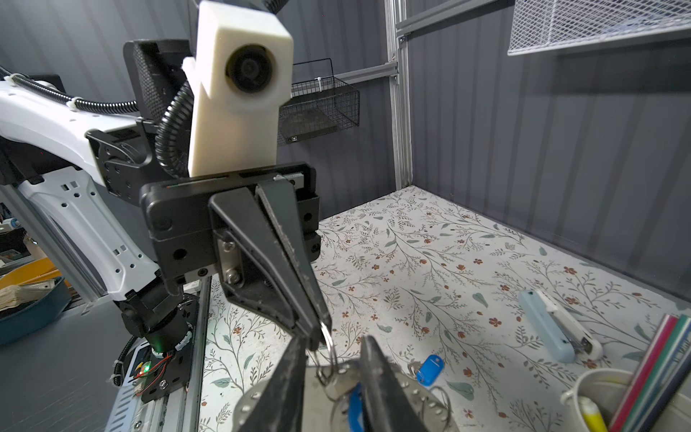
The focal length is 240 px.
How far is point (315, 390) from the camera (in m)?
0.095
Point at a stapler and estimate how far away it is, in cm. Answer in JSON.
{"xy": [567, 339], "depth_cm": 32.2}
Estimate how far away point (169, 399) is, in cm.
38.6
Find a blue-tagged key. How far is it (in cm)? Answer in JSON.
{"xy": [433, 366], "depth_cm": 34.8}
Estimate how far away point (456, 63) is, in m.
0.617
